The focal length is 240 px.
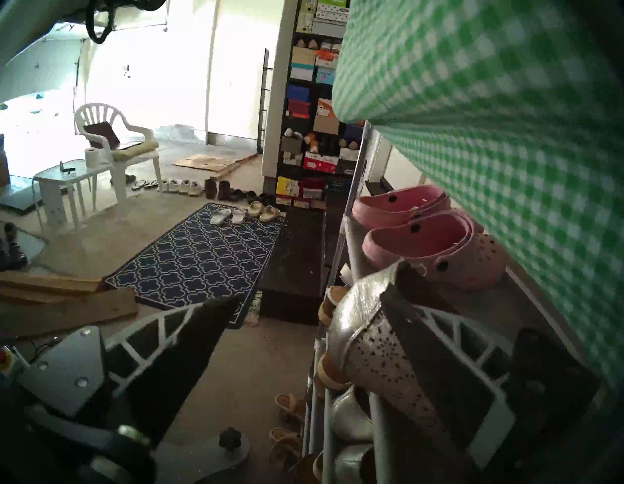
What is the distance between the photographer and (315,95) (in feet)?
5.76

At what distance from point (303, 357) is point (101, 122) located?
222.2cm

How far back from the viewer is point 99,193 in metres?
1.93

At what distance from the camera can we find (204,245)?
151.3 centimetres

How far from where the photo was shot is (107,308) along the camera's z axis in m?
0.91

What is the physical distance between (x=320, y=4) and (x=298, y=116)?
0.83m

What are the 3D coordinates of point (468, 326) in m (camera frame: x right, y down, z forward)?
(0.054, 0.030, 0.073)

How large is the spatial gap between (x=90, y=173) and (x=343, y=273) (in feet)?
5.34

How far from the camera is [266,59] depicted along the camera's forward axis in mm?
3797

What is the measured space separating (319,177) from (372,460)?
78.28 inches

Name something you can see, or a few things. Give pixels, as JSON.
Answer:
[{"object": "cloth", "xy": [506, 118]}]

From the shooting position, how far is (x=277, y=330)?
1.03 metres

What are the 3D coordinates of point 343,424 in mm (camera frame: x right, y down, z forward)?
(41, 224, 257)

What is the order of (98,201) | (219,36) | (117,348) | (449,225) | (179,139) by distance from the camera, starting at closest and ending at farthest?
(117,348)
(449,225)
(98,201)
(219,36)
(179,139)

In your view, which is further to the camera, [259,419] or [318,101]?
[318,101]

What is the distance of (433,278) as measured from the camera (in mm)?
296

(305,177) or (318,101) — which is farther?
(305,177)

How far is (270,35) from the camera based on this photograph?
3.61 meters
